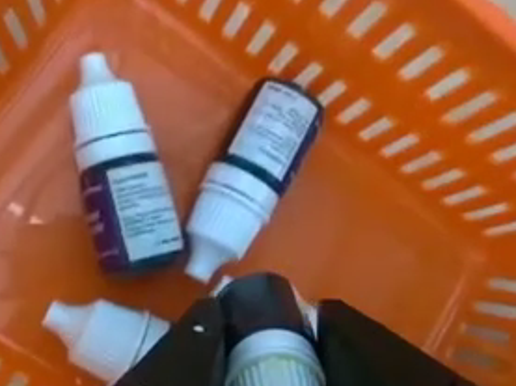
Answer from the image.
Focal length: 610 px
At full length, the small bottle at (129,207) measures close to 0.053 metres.
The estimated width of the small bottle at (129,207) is 0.017 metres.
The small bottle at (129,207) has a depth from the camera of 0.129 metres.
